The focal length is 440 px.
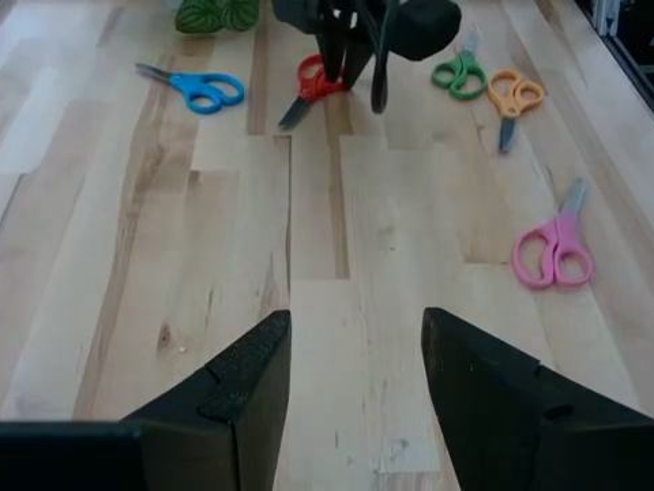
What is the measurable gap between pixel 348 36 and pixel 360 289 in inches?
9.07

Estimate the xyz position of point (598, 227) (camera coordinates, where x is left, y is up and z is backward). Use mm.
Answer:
(-219, 15, -359)

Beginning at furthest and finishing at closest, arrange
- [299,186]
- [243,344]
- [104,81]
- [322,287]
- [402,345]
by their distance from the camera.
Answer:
[104,81] → [299,186] → [322,287] → [402,345] → [243,344]

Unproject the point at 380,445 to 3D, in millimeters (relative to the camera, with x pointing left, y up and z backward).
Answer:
(-31, -117, -257)

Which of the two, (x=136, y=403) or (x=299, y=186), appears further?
(x=299, y=186)

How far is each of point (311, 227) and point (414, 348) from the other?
123mm

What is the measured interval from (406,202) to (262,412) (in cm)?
31.1

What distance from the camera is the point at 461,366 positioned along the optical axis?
0.082 metres

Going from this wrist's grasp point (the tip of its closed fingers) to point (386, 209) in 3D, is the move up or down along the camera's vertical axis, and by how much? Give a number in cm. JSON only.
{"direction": "up", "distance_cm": 4.9}

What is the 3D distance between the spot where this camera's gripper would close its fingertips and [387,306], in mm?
205

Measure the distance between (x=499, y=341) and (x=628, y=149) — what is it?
42.4 centimetres

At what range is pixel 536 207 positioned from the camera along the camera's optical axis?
0.369m

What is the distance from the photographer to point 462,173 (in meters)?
0.388

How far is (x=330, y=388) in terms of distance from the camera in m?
0.275

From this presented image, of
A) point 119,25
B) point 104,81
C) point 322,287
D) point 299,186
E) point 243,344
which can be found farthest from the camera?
point 119,25

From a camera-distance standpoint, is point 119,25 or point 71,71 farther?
point 119,25

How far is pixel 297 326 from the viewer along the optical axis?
29.9 centimetres

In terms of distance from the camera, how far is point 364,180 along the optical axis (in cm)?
38.0

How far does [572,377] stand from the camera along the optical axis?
0.936ft

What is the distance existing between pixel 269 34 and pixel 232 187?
0.772 ft

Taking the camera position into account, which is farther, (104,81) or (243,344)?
(104,81)

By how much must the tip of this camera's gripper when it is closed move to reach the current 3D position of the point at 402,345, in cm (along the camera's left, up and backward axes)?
(-4.2, -4.6, -18.3)

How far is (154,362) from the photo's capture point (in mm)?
281

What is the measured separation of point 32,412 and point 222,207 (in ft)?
0.619

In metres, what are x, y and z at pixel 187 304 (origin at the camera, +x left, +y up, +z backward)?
(0.098, -0.041, -0.306)

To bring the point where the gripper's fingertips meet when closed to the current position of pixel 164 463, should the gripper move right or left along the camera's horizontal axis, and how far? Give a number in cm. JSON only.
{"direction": "left", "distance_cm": 2.2}

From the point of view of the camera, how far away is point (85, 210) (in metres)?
0.350
